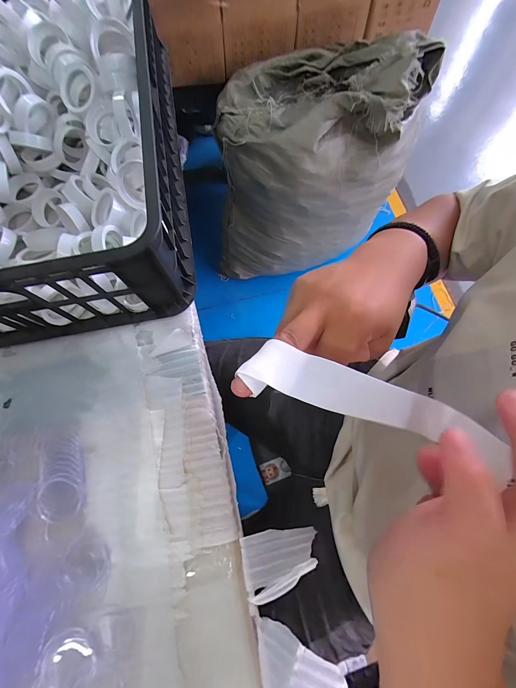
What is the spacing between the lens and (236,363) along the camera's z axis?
49.7 cm

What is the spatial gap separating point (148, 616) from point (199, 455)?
0.496 feet

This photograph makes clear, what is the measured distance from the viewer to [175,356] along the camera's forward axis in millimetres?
346

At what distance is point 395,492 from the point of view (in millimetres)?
257

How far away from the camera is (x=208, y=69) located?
2.627ft

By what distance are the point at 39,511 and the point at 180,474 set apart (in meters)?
0.149

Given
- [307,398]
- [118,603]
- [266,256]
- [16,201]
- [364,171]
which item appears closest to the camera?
[307,398]

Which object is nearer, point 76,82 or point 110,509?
point 110,509

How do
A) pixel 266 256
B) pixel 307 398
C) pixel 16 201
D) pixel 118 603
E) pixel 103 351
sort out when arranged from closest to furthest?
pixel 307 398 < pixel 118 603 < pixel 103 351 < pixel 16 201 < pixel 266 256

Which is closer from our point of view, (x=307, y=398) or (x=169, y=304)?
(x=307, y=398)

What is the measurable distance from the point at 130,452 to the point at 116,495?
45 millimetres

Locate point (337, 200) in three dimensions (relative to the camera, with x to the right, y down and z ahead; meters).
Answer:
(0.222, -0.400, 0.784)

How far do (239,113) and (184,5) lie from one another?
225 millimetres

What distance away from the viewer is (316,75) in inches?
28.46

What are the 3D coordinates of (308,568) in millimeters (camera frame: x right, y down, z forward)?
(53, 238, 299)

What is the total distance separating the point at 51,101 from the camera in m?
0.390

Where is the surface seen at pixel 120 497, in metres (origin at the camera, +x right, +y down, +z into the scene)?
(-0.149, 0.167, 0.306)

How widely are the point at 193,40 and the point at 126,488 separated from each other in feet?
3.364

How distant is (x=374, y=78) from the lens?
65.5 cm

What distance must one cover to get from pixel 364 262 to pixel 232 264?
980 millimetres

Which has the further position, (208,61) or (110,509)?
(208,61)

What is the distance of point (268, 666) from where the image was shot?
0.824 feet

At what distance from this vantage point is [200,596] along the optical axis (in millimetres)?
274
